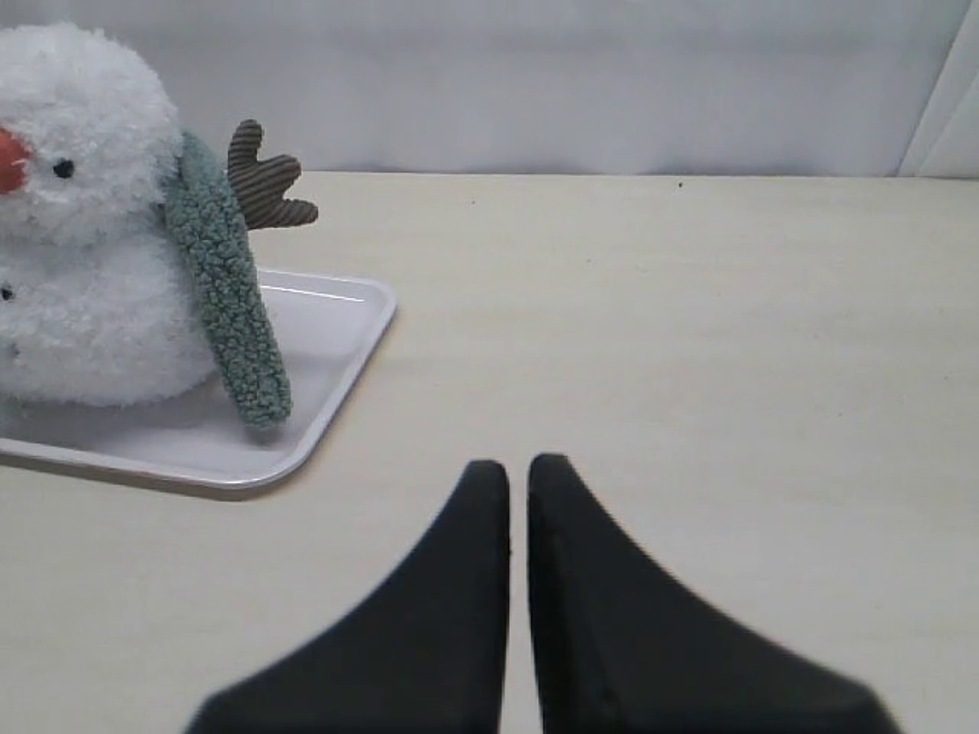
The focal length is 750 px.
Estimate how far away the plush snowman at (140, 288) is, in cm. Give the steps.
True size ~ 15.9 cm
Endpoints: (128, 404), (162, 87)
Apparent size = sqrt((162 - 128)**2 + (404 - 87)**2) = 319 px
Depth = focal length * true size / apparent size = 750 * 15.9 / 319 = 37.4 cm
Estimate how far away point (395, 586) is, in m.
0.08
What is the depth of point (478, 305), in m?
0.51
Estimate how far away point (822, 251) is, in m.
0.57
